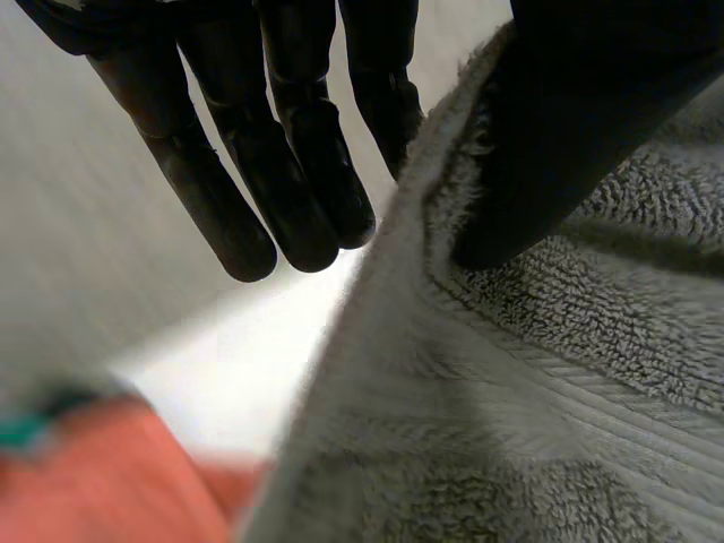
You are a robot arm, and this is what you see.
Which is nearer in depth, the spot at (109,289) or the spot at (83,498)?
the spot at (83,498)
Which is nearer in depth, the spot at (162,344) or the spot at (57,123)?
the spot at (57,123)
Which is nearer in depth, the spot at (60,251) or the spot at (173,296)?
the spot at (60,251)
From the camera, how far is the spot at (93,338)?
52.3 cm
